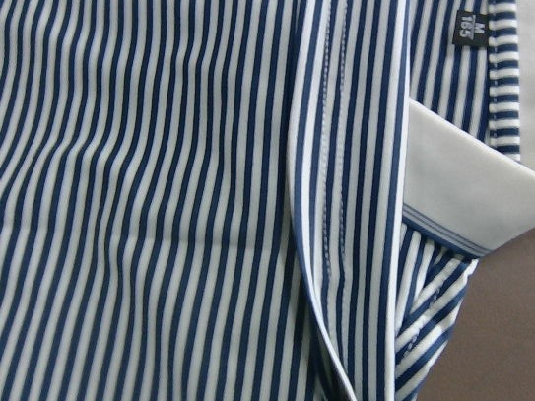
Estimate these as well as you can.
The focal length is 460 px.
> How wide is the small dark label at [471, 25] where the fingers would close on it?
It measures about 1.3 centimeters.
> How far back from the lens is the small dark label at [471, 25]?
Depth: 18.1 centimeters.
